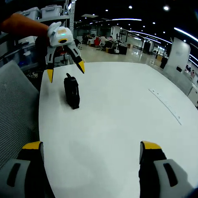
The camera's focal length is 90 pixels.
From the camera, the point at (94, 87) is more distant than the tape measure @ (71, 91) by 13.1 cm.
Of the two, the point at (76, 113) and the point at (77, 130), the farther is the point at (76, 113).
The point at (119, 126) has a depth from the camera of 26.5 cm.
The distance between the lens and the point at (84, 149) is 19.8 cm.
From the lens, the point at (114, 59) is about 337.5 cm away.
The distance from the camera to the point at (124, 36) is 477.0 cm.
